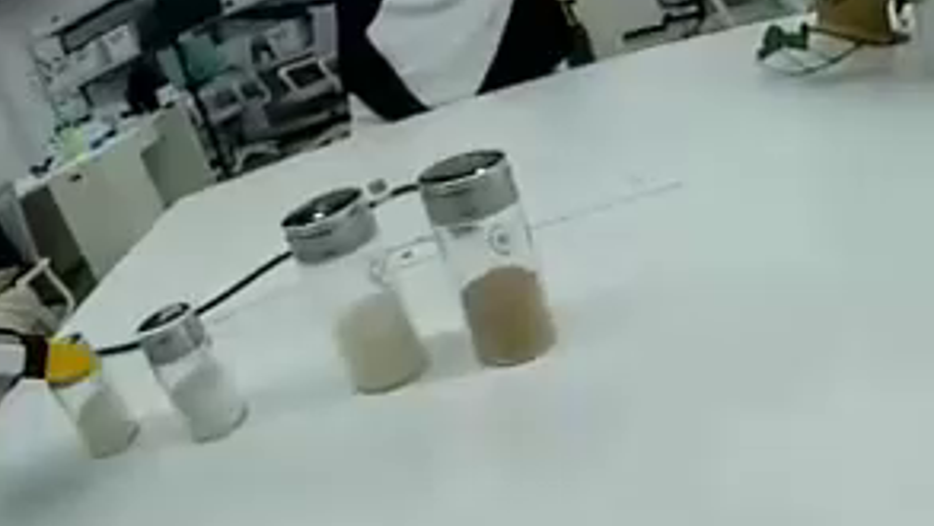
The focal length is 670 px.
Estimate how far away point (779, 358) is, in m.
0.330
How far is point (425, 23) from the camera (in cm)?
122.0
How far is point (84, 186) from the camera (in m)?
3.193
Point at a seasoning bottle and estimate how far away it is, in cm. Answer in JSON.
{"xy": [467, 192], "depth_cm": 37.0}
